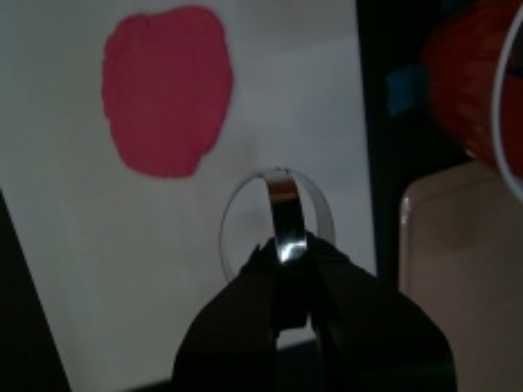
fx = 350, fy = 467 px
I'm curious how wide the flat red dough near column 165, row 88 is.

0.092 meters

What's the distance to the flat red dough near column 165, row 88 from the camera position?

0.255 meters

